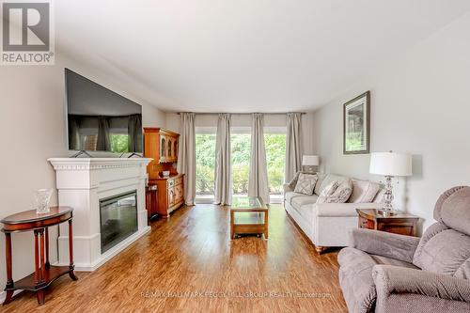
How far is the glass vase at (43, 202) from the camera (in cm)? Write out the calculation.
Opposite edges: (45, 188), (41, 214)
Actual span ~ 23.8 cm
Span in the image = sqrt((45 - 41)**2 + (214 - 188)**2) = 26 px
Focal length ~ 230 px
Distance from the camera = focal length * actual span / span in the image = 230 * 23.8 / 26 = 210.5 cm
